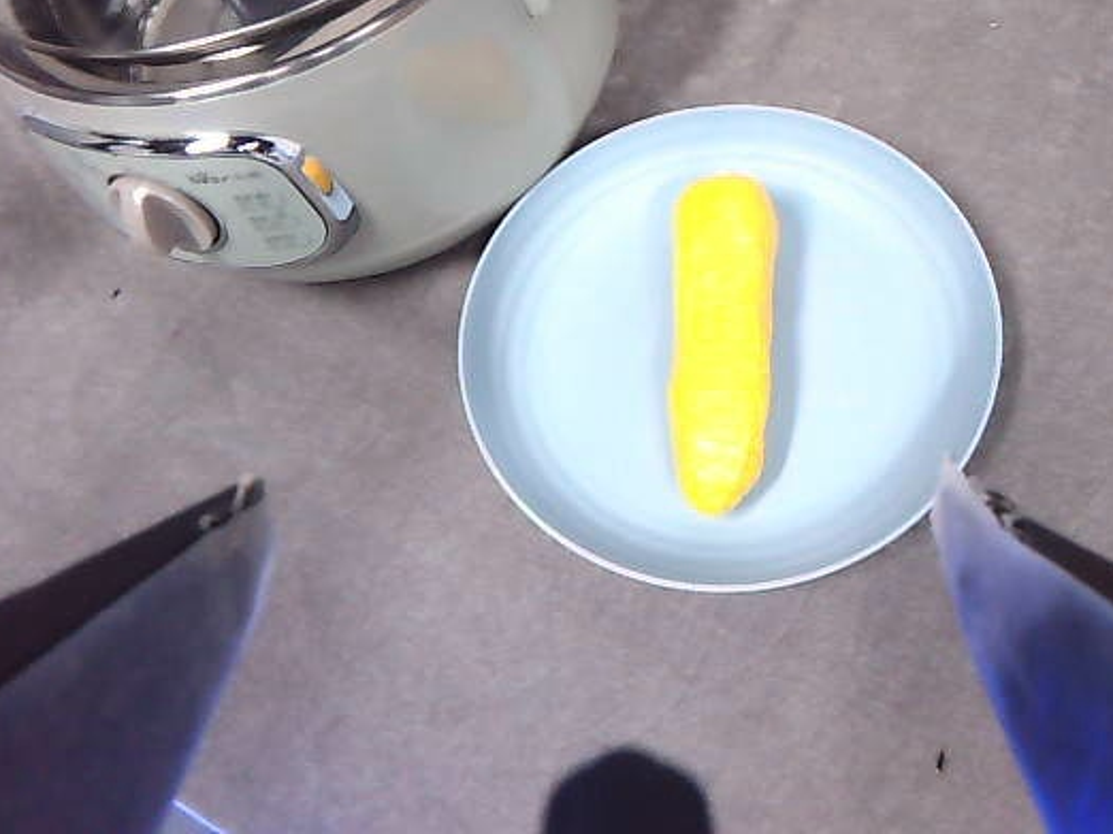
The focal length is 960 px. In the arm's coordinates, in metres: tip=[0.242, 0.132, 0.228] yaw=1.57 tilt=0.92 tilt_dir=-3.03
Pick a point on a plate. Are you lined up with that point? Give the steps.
Plate: at (885, 348)
Going straight down, the gripper lands at: (701, 734)
Offset right in the image ≈ 0.075 m
Offset up in the image ≈ 0.132 m
Image right, in the arm's axes = (cos(yaw), sin(yaw)) = (cos(1.57), sin(1.57)) = (0.001, 1.000)
Image up, in the arm's axes = (-sin(yaw), cos(yaw)) = (-1.000, 0.001)
Move = offset right × image right + offset up × image up = 0.075 × (0.001, 1.000) + 0.132 × (-1.000, 0.001) = (-0.132, 0.075) m
New position = tip + move = (0.242, 0.132) + (-0.132, 0.075) = (0.110, 0.207) m
Length of the move = √((-0.132)² + 0.075²) = 0.152 m
Lined up (within 0.02 m)? 0.152 ≥ 0.02, so no
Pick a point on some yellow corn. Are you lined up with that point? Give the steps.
Yellow corn: at (726, 214)
Going straight down, the gripper lands at: (701, 734)
Offset right in the image ≈ 0.019 m
Offset up in the image ≈ 0.173 m
Image right, in the arm's axes = (cos(yaw), sin(yaw)) = (cos(1.57), sin(1.57)) = (0.001, 1.000)
Image up, in the arm's axes = (-sin(yaw), cos(yaw)) = (-1.000, 0.001)
Move = offset right × image right + offset up × image up = 0.019 × (0.001, 1.000) + 0.173 × (-1.000, 0.001) = (-0.173, 0.019) m
New position = tip + move = (0.242, 0.132) + (-0.173, 0.019) = (0.069, 0.151) m
Length of the move = √((-0.173)² + 0.019²) = 0.174 m
Lined up (within 0.02 m)? 0.174 ≥ 0.02, so no
